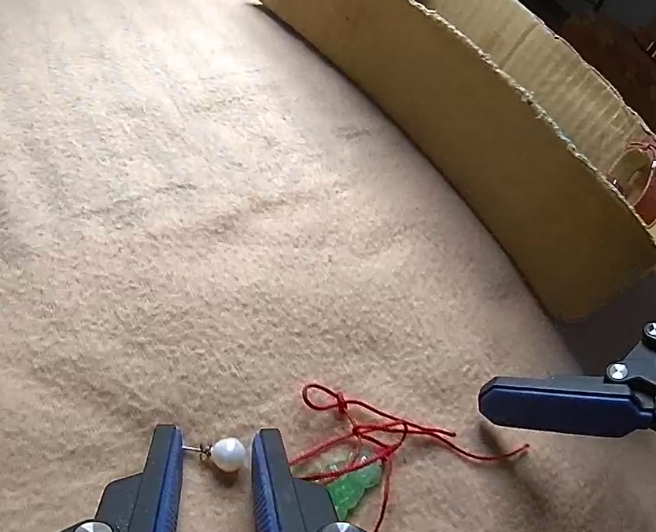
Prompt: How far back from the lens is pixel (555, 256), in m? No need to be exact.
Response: 0.19 m

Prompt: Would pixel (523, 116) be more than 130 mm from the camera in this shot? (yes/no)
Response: yes

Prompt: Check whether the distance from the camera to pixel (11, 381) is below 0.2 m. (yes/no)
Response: yes

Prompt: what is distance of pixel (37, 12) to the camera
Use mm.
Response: 192 mm

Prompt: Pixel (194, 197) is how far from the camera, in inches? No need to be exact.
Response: 6 in

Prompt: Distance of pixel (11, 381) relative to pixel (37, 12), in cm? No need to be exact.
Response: 20 cm

